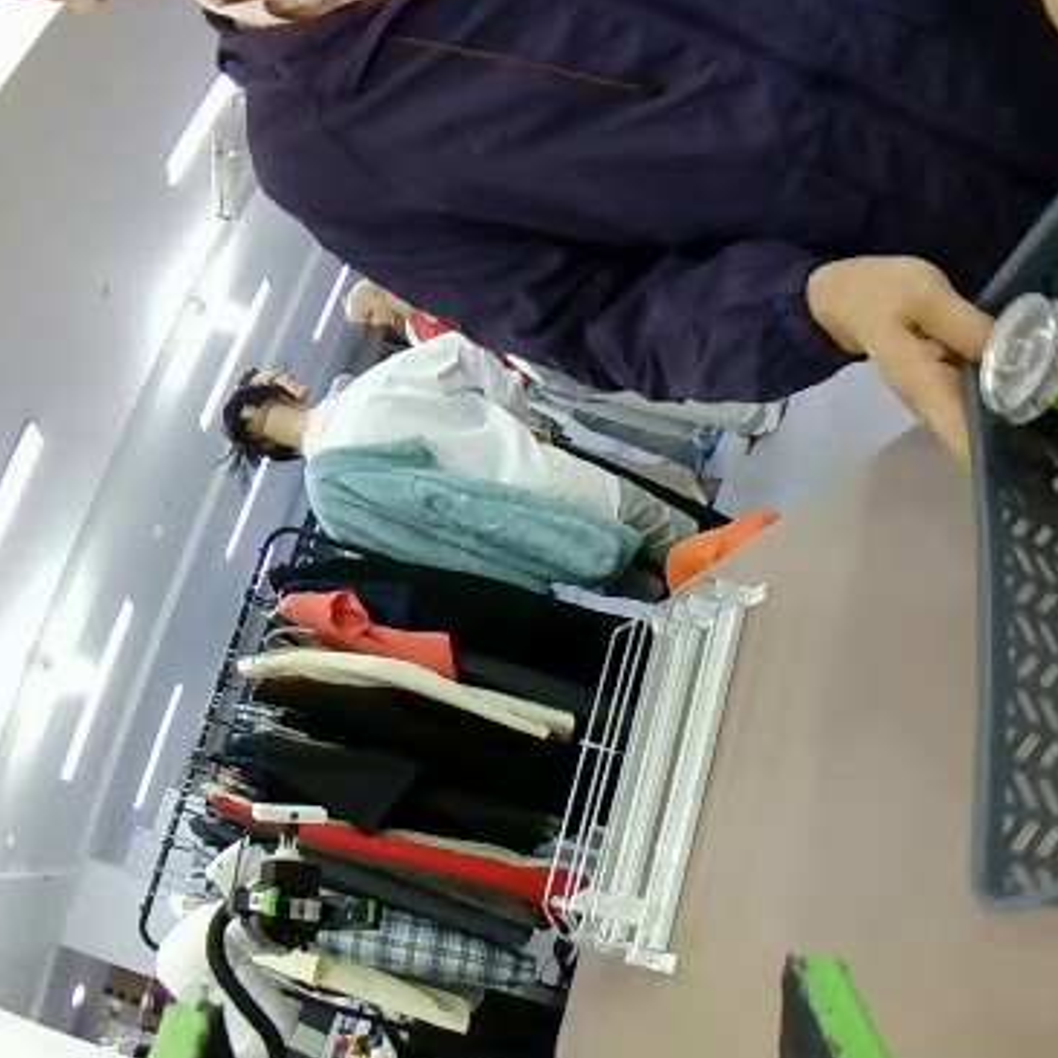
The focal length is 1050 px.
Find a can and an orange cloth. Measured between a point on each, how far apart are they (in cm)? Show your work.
Can: at (1056, 378), depth ≈ 38.8 cm
Orange cloth: at (334, 615), depth ≈ 197.1 cm
Difference across the image ≈ 59.6 cm
Depth difference = 197.1 - 38.8 = 158.3 cm
Straight-line distance = √(difference across the image² + depth difference²) = √(59.6² + 158.3²) = 169.1 cm
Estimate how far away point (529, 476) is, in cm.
225.3
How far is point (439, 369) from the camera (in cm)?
233.1
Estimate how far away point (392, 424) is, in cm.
220.7
